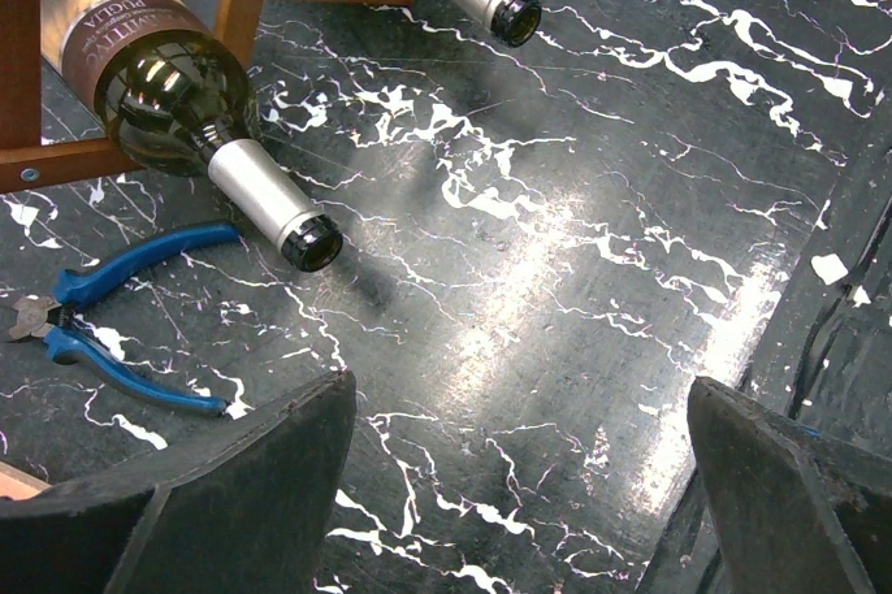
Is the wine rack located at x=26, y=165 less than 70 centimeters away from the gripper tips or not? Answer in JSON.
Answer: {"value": true}
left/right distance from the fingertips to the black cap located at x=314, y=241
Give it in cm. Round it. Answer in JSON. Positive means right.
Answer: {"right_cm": -10}
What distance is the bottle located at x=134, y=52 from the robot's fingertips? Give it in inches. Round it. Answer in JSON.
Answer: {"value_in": 10}
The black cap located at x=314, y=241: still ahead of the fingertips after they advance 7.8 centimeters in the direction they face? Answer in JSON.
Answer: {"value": true}
